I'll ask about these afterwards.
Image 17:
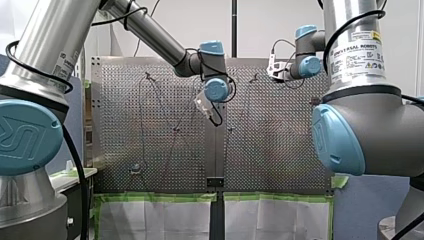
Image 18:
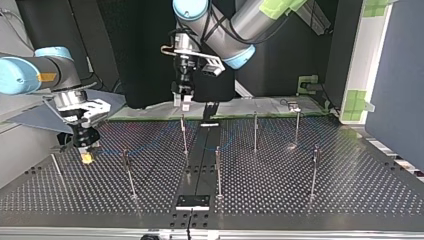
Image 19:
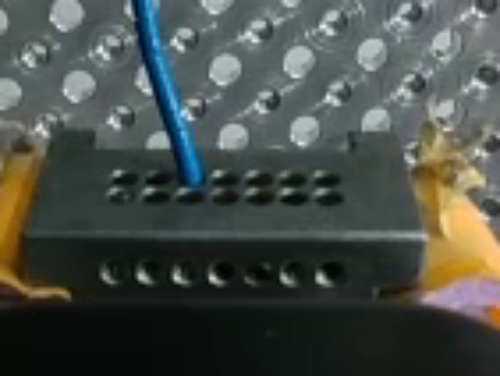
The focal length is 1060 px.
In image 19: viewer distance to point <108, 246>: 12.1 cm
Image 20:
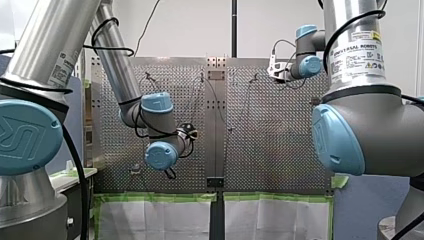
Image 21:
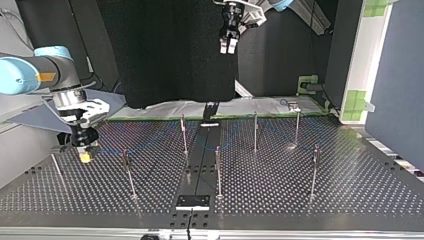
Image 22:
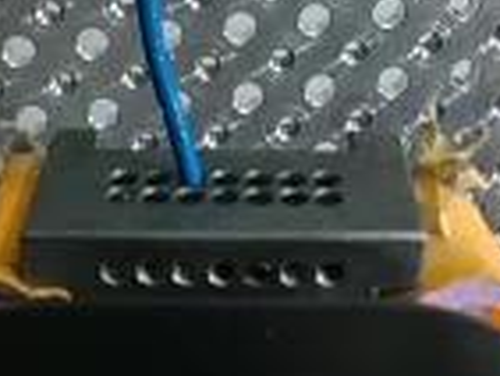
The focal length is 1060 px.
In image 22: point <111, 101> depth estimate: 29.0 cm
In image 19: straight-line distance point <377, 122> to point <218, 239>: 18.0 cm
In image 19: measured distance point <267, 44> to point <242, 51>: 0.7 cm
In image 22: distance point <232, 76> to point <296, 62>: 1.8 cm
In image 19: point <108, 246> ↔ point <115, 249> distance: 0.1 cm
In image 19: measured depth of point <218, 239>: 12.0 cm
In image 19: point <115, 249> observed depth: 12.2 cm
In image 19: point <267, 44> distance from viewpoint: 28.4 cm
